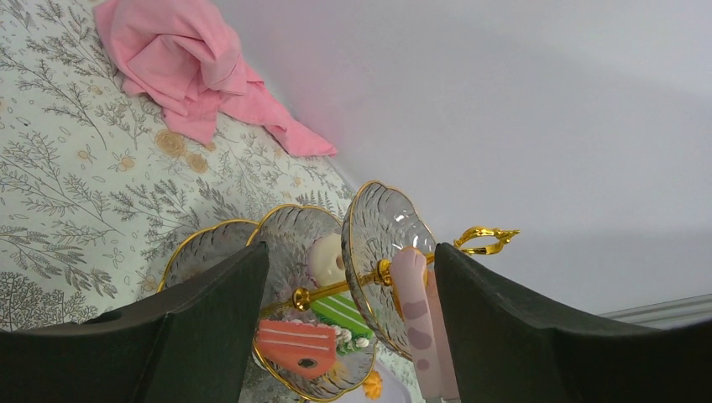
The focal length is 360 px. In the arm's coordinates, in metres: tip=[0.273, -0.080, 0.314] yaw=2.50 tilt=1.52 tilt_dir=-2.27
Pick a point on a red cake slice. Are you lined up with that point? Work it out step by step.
Red cake slice: at (296, 346)
Where the gripper would land if lowered vertically: (91, 360)
Error right in the picture ≈ 0.115 m
Error up in the picture ≈ 0.011 m
Picture right, in the arm's axes = (cos(yaw), sin(yaw)) = (cos(2.50), sin(2.50)) = (-0.801, 0.598)
Picture up, in the arm's axes = (-sin(yaw), cos(yaw)) = (-0.598, -0.801)
Move = error right × picture right + error up × picture up = 0.115 × (-0.801, 0.598) + 0.011 × (-0.598, -0.801) = (-0.099, 0.060) m
New position = tip + move = (0.273, -0.080) + (-0.099, 0.060) = (0.174, -0.020) m
Length of the move = √((-0.099)² + 0.060²) = 0.116 m
Lined up (within 0.02 m)? 0.116 ≥ 0.02, so no
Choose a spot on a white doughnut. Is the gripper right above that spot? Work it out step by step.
White doughnut: at (326, 256)
Where the gripper would land if lowered vertically: (91, 360)
Error right in the picture ≈ 0.146 m
Error up in the picture ≈ 0.113 m
Picture right, in the arm's axes = (cos(yaw), sin(yaw)) = (cos(2.50), sin(2.50)) = (-0.801, 0.598)
Picture up, in the arm's axes = (-sin(yaw), cos(yaw)) = (-0.598, -0.801)
Move = error right × picture right + error up × picture up = 0.146 × (-0.801, 0.598) + 0.113 × (-0.598, -0.801) = (-0.185, -0.003) m
New position = tip + move = (0.273, -0.080) + (-0.185, -0.003) = (0.088, -0.083) m
Length of the move = √((-0.185)² + (-0.003)²) = 0.185 m
Lined up (within 0.02 m)? 0.185 ≥ 0.02, so no
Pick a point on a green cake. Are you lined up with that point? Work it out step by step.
Green cake: at (344, 311)
Where the gripper would land if lowered vertically: (91, 360)
Error right in the picture ≈ 0.171 m
Error up in the picture ≈ 0.057 m
Picture right, in the arm's axes = (cos(yaw), sin(yaw)) = (cos(2.50), sin(2.50)) = (-0.801, 0.598)
Picture up, in the arm's axes = (-sin(yaw), cos(yaw)) = (-0.598, -0.801)
Move = error right × picture right + error up × picture up = 0.171 × (-0.801, 0.598) + 0.057 × (-0.598, -0.801) = (-0.171, 0.057) m
New position = tip + move = (0.273, -0.080) + (-0.171, 0.057) = (0.102, -0.023) m
Length of the move = √((-0.171)² + 0.057²) = 0.180 m
Lined up (within 0.02 m)? 0.180 ≥ 0.02, so no
